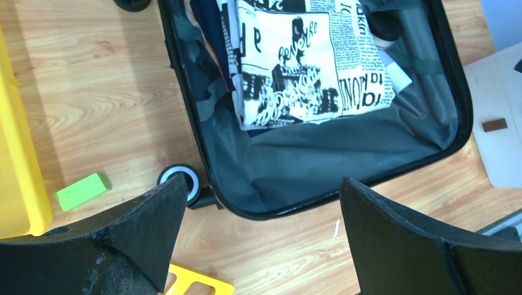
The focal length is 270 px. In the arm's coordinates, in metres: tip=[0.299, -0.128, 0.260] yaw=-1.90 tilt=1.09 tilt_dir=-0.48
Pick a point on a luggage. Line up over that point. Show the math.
Luggage: pixel (276, 171)
Where the gripper would land: (225, 188)
Offset right in the picture ≈ 0.080 m
Offset up in the picture ≈ 0.027 m
Picture right, in the arm's axes = (cos(yaw), sin(yaw)) = (cos(-1.90), sin(-1.90)) = (-0.323, -0.946)
Picture up, in the arm's axes = (-sin(yaw), cos(yaw)) = (0.946, -0.323)
Move = offset right × picture right + offset up × picture up = 0.080 × (-0.323, -0.946) + 0.027 × (0.946, -0.323) = (0.000, -0.084) m
Goal = tip + move = (0.299, -0.128) + (0.000, -0.084) = (0.299, -0.212) m
Distance to move = √(0.000² + (-0.084)²) = 0.084 m
Already lined up (within 0.02 m)? 0.084 ≥ 0.02, so no
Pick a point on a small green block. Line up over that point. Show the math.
Small green block: pixel (82, 190)
Where the gripper would land: (225, 188)
Offset right in the picture ≈ -0.160 m
Offset up in the picture ≈ -0.004 m
Picture right, in the arm's axes = (cos(yaw), sin(yaw)) = (cos(-1.90), sin(-1.90)) = (-0.323, -0.946)
Picture up, in the arm's axes = (-sin(yaw), cos(yaw)) = (0.946, -0.323)
Move = offset right × picture right + offset up × picture up = -0.160 × (-0.323, -0.946) + (-0.004) × (0.946, -0.323) = (0.048, 0.153) m
Goal = tip + move = (0.299, -0.128) + (0.048, 0.153) = (0.347, 0.025) m
Distance to move = √(0.048² + 0.153²) = 0.160 m
Already lined up (within 0.02 m)? 0.160 ≥ 0.02, so no
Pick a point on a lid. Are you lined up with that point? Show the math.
Lid: pixel (385, 24)
Where the gripper would land: (225, 188)
Offset right in the picture ≈ 0.249 m
Offset up in the picture ≈ 0.269 m
Picture right, in the arm's axes = (cos(yaw), sin(yaw)) = (cos(-1.90), sin(-1.90)) = (-0.323, -0.946)
Picture up, in the arm's axes = (-sin(yaw), cos(yaw)) = (0.946, -0.323)
Move = offset right × picture right + offset up × picture up = 0.249 × (-0.323, -0.946) + 0.269 × (0.946, -0.323) = (0.174, -0.322) m
Goal = tip + move = (0.299, -0.128) + (0.174, -0.322) = (0.473, -0.450) m
Distance to move = √(0.174² + (-0.322)²) = 0.366 m
Lined up (within 0.02 m)? 0.366 ≥ 0.02, so no
